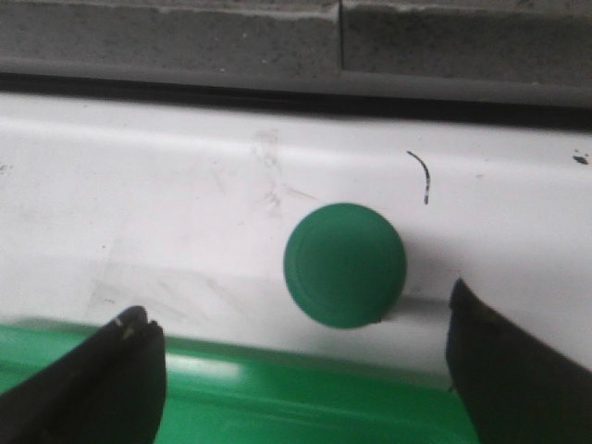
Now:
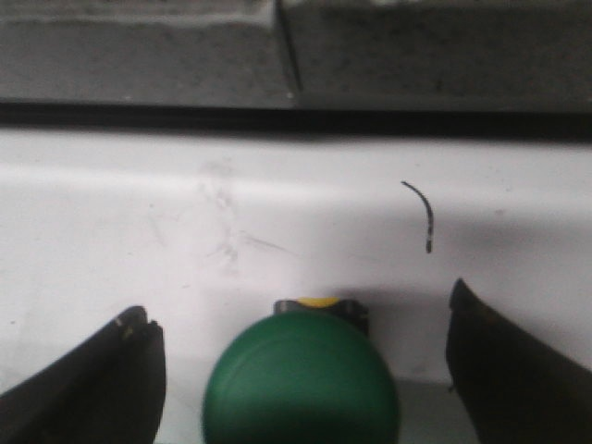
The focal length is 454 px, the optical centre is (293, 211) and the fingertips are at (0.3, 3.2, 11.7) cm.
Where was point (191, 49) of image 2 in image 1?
[282, 34]
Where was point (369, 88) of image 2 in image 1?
[389, 69]
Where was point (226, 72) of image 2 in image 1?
[299, 51]
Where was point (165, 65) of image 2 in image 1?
[259, 45]
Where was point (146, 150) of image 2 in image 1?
[211, 120]
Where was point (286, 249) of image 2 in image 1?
[318, 198]
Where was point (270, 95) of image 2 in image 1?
[323, 71]
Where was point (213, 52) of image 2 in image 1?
[296, 37]
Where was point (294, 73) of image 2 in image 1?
[341, 55]
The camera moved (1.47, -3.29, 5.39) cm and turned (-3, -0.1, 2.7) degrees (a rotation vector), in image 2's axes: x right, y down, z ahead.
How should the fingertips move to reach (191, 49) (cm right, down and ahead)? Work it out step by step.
In image 1: (282, 34)
Lens distortion: small
Without the rotation = (282, 34) rotated by (3, 0.1, -2.7) degrees = (273, 7)
Parallax in x = 273 - 191 = 82 px
Pixels from centre = 273 - 293 = -20 px
Depth = (focal length · move right - pixels from centre · move ahead) / parallax = (454 · 1.47 - (-20) · 5.39) / 82 = (667.38 - (-107.8)) / 82 = 775.18 / 82 = 9.5 cm
Right of the camera = (x - centre x) · depth / focal length = (191 - 293) · 9.5 / 454 = -2.1 cm
Down from the camera = (y - centre y) · depth / focal length = (49 - 211) · 9.5 / 454 = -3.4 cm
Offset = (right, down, depth) - fingertips = (-2.1, -3.4, 9.5) - (0.3, 3.2, 11.7) = (-2.4, -6.6, -2.2) cm
Between the fingers? no
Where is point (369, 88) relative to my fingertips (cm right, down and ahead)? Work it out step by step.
In image 1: (389, 69)
Lens distortion: small
Without the rotation = (389, 69) rotated by (3, 0.1, -2.7) degrees = (384, 38)
Parallax in y = 38 - 88 = -50 px
Pixels from centre = 38 - 211 = -173 px
Depth = (focal length · move down - pixels from centre · move ahead) / parallax = (454 · (-3.29) - (-173) · 5.39) / (-50) = (-1493.66 - (-932.47)) / (-50) = -561.19 / (-50) = 11.2 cm
Right of the camera = (x - centre x) · depth / focal length = (369 - 293) · 11.2 / 454 = 1.9 cm
Down from the camera = (y - centre y) · depth / focal length = (88 - 211) · 11.2 / 454 = -3.0 cm
Offset = (right, down, depth) - fingertips = (1.9, -3.0, 11.2) - (0.3, 3.2, 11.7) = (1.6, -6.2, -0.5) cm
Between the fingers? no
